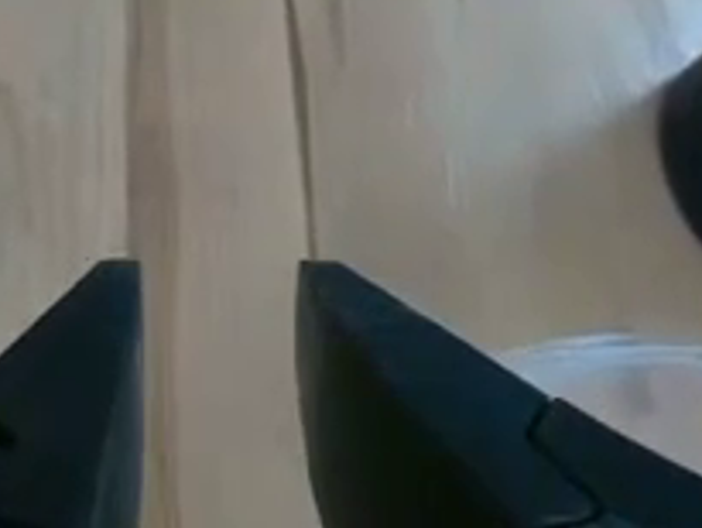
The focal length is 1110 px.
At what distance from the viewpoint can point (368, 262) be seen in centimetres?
26.5

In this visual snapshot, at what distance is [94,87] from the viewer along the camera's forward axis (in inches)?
9.78

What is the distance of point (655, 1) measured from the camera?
0.36 metres

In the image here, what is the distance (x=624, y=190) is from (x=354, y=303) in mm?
231

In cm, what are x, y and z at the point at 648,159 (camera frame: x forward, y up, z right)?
(32.6, 3.0, 8.0)

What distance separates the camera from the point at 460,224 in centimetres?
28.3

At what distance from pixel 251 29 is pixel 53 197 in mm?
75

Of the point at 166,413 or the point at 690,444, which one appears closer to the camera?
the point at 166,413

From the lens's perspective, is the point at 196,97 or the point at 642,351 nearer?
the point at 196,97

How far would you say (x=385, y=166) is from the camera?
0.28 m

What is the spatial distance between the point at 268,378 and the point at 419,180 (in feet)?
0.23

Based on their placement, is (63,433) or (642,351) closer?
(63,433)

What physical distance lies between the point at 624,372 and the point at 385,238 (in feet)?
0.22

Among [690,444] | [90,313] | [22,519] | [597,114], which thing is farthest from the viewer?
[597,114]

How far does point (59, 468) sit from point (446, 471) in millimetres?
24

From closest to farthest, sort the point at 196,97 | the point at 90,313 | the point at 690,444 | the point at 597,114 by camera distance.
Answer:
the point at 90,313
the point at 196,97
the point at 690,444
the point at 597,114

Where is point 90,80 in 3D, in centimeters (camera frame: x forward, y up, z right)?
(24.9, 4.2, -6.0)

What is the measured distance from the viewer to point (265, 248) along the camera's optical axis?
25.2cm

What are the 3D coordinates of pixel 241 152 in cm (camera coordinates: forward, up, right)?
(26.1, 2.6, -2.6)

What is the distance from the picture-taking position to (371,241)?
0.879 ft

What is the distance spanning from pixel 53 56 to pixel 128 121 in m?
0.02

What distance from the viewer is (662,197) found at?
0.32 meters

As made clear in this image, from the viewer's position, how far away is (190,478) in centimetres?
22.2
